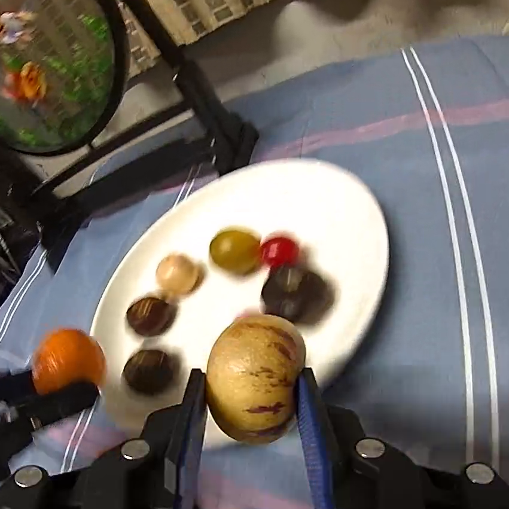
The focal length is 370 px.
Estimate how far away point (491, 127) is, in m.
0.240
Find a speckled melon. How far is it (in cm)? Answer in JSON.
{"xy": [256, 378], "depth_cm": 10.8}
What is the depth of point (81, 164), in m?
0.448
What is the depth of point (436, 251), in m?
0.214
